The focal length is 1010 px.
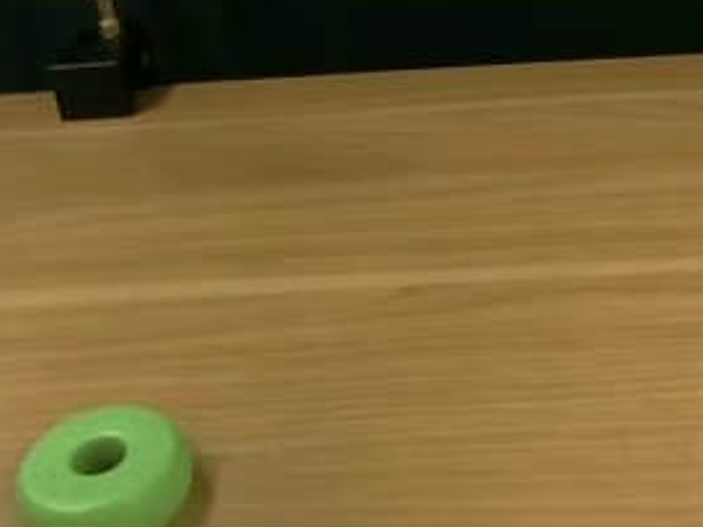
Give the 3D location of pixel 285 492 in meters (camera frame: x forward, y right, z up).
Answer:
(0.329, -0.021, -0.073)

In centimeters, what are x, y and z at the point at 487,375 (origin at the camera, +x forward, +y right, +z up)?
(36.5, 5.0, -4.1)

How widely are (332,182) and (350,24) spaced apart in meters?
0.263

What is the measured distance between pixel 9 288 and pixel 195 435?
0.478ft

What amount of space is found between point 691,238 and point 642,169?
0.067m

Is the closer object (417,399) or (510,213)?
(417,399)

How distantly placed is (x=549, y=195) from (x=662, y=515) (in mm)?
201

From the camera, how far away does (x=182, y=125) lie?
582mm

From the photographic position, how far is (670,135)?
0.509 meters

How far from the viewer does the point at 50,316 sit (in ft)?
1.411

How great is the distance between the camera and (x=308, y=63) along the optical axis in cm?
75.1

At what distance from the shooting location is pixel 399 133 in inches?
21.47

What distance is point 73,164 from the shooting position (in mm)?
556

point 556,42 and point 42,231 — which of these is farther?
point 556,42

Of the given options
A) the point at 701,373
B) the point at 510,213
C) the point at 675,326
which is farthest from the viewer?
the point at 510,213

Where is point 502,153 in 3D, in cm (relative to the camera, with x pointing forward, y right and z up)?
(51.2, 7.8, 5.7)

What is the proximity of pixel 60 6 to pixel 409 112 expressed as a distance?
31.3 cm

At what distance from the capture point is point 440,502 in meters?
0.316

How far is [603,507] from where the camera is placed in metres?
0.306

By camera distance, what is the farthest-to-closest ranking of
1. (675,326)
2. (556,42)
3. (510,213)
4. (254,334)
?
(556,42)
(510,213)
(254,334)
(675,326)

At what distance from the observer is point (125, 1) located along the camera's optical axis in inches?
29.29

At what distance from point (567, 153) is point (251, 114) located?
0.189 metres

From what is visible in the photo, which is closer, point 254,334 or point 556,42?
point 254,334
